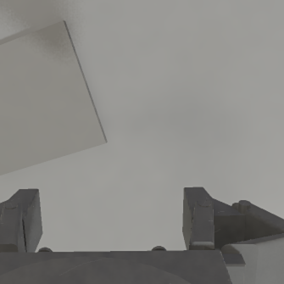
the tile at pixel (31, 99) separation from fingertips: 13.9 centimeters
